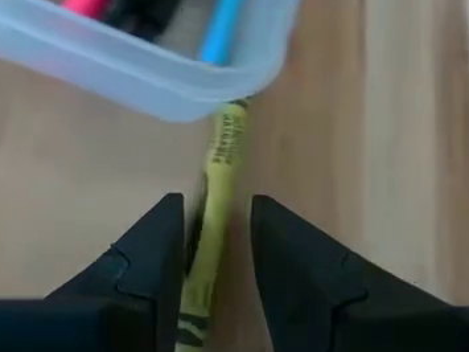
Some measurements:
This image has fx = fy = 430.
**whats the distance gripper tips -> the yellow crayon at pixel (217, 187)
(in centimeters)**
0.8 cm

